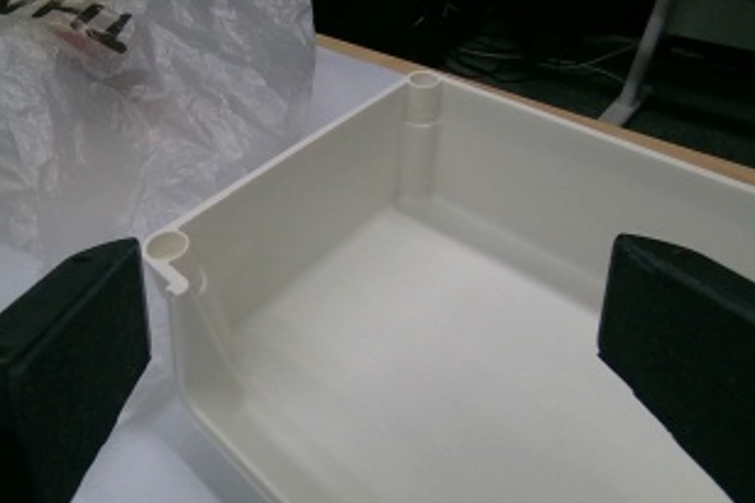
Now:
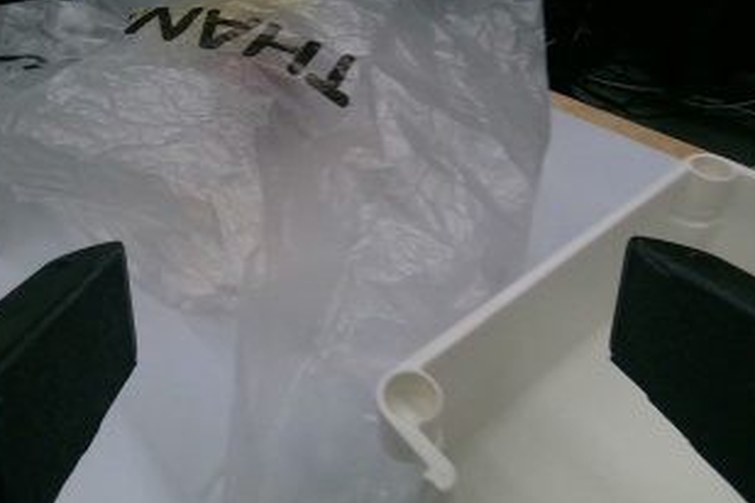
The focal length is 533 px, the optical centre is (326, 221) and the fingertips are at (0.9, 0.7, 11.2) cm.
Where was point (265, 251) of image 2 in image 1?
[58, 162]
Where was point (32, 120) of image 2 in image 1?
out of view
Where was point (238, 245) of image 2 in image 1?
[32, 159]
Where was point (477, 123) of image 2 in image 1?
[243, 61]
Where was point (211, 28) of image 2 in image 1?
out of view
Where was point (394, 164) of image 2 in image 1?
[169, 95]
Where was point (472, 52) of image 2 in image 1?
[245, 8]
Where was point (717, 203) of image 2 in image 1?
[432, 107]
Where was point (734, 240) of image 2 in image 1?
[456, 137]
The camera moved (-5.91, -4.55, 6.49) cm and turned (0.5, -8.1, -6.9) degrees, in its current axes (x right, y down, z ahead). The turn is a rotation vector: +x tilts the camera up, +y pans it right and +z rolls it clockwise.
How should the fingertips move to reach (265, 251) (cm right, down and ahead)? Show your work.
Match in image 1: (58, 162)
Lens distortion: small
Corrected for the turn = (58, 162) rotated by (-0.5, 8.1, 6.9) degrees = (155, 144)
Disparity in x = 155 - 265 = -110 px
Pixels from centre = 155 - 326 = -171 px
Depth = (focal length * move right - pixels from centre * move ahead) / disparity = (533 * (-5.91) - (-171) * 6.49) / (-110) = (-3150.03 - (-1109.79)) / (-110) = -2040.24 / (-110) = 18.5 cm
Right of the camera = (x - centre x) * depth / focal length = (265 - 326) * 18.5 / 533 = -2.1 cm
Down from the camera = (y - centre y) * depth / focal length = (251 - 221) * 18.5 / 533 = 1.0 cm
Offset = (right, down, depth) - fingertips = (-2.1, 1.0, 18.5) - (0.9, 0.7, 11.2) = (-3.0, 0.3, 7.3) cm
Between the fingers? no
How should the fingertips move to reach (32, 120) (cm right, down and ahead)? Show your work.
Match in image 1: out of view, so can't triangulate
Depth ~ 21.1 cm
Right of the camera = (x - centre x) * depth / focal length = (32 - 326) * 21.1 / 533 = -11.6 cm
Down from the camera = (y - centre y) * depth / focal length = (120 - 221) * 21.1 / 533 = -4.0 cm
Offset = (right, down, depth) - fingertips = (-11.6, -4.0, 21.1) - (0.9, 0.7, 11.2) = (-12.5, -4.7, 9.9) cm
Between the fingers? no
